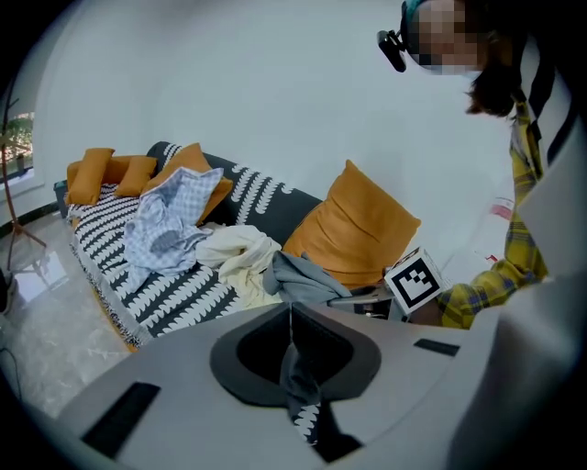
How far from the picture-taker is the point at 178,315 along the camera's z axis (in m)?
0.233

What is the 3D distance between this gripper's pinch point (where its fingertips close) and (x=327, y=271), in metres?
0.376

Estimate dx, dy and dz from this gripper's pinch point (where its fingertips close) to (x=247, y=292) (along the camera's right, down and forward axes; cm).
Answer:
(-11.6, 9.4, 22.0)

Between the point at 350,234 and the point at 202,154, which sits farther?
the point at 202,154

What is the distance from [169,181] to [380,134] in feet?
2.507

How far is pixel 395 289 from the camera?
0.518 ft

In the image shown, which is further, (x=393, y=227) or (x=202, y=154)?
(x=202, y=154)

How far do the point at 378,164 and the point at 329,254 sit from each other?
1.386ft

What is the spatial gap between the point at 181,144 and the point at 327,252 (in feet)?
3.471

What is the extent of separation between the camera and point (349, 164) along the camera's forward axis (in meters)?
0.481

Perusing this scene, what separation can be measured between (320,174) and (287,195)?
166mm

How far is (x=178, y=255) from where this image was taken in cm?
30.8

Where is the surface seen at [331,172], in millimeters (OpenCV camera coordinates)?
(176, -262, 539)

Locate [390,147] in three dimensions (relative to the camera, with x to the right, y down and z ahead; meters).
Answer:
(0.414, -0.359, 0.440)

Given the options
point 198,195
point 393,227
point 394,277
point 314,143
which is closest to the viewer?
point 394,277

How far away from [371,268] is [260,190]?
0.536 m

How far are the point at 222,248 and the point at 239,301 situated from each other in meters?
0.150

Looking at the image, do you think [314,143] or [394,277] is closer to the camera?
[394,277]

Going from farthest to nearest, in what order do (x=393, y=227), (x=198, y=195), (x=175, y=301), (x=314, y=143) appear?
(x=314, y=143)
(x=393, y=227)
(x=198, y=195)
(x=175, y=301)

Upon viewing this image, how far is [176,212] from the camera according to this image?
13.25 inches

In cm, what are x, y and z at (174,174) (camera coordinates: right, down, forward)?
(-32.2, -16.8, 30.5)

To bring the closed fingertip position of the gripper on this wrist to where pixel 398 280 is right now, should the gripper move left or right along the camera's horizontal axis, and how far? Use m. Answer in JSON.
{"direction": "right", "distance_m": 0.144}

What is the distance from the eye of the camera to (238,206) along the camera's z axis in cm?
60.1

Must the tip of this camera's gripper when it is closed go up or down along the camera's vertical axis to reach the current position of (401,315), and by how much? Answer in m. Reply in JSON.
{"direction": "down", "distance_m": 0.065}

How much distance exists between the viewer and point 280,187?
58.1 centimetres

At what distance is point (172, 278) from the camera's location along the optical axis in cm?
29.5

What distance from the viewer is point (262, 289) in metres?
0.364
